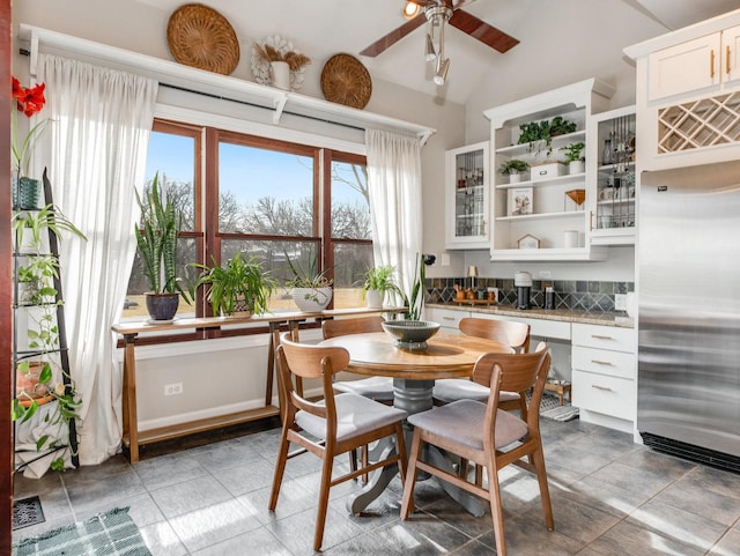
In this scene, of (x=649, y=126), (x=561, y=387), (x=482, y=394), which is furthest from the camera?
(x=561, y=387)

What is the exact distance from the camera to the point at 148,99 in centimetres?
311

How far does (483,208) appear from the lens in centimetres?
463

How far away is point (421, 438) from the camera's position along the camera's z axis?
2.16 meters

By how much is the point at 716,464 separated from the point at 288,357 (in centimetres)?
261

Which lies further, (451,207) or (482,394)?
(451,207)

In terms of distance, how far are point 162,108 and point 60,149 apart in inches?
28.0

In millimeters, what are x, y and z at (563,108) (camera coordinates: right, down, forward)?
(1666, -1462, 4094)

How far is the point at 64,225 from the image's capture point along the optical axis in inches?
109

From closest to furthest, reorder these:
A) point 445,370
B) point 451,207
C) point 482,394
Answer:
point 445,370 → point 482,394 → point 451,207

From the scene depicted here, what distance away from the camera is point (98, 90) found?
2.92 metres

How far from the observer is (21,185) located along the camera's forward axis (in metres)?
2.46

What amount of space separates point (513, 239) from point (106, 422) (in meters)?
3.76

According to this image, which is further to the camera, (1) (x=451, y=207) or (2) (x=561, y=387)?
(1) (x=451, y=207)

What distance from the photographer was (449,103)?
16.3 ft

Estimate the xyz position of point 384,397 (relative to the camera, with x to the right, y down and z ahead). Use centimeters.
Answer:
(8, 67, 267)

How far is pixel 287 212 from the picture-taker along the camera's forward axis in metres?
3.97

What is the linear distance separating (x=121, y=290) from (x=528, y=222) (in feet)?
11.6

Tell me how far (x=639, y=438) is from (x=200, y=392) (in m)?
3.05

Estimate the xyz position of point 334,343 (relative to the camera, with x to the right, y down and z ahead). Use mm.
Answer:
(-196, 365, 2639)

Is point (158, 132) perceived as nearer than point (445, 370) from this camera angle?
No

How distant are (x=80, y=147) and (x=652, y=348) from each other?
3.77 m

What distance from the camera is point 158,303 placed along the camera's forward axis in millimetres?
3041
